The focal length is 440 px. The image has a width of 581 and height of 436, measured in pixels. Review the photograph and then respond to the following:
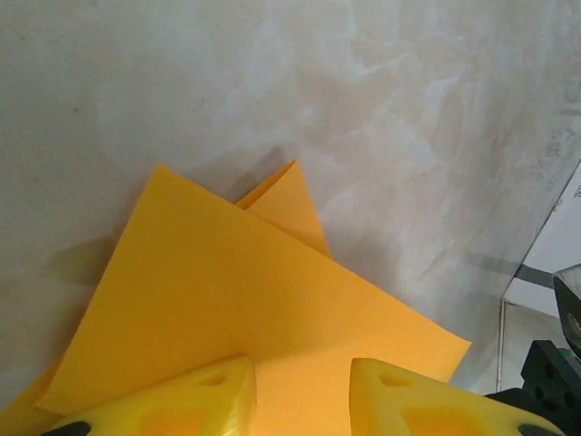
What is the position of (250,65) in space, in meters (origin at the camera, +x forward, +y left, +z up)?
(0.080, 0.007, 0.028)

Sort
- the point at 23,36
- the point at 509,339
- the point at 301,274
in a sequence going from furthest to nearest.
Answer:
1. the point at 509,339
2. the point at 301,274
3. the point at 23,36

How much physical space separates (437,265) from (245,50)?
0.12 meters

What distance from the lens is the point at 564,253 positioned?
0.27m

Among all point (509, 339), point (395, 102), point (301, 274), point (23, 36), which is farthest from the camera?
point (509, 339)

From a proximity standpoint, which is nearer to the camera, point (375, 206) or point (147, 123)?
point (147, 123)

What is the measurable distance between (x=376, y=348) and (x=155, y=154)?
3.40 inches

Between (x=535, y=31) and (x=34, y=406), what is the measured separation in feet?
0.73

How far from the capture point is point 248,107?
0.267 ft

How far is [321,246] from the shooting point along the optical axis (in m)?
0.10

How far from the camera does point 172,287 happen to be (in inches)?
2.91

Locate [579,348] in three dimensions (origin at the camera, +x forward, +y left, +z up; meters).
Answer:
(0.167, -0.113, -0.051)

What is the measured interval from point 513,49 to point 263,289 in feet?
0.51

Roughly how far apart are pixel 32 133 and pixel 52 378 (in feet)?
0.12

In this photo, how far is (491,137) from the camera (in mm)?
179

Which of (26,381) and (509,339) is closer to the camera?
(26,381)

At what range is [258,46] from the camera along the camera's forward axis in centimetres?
8.0

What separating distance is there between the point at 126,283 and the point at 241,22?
48 mm

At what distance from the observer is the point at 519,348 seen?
0.26m

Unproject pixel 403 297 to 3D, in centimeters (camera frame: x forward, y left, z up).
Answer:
(15.1, -3.9, -2.7)

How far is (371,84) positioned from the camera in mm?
109

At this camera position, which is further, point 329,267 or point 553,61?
point 553,61

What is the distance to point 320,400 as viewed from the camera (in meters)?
0.11
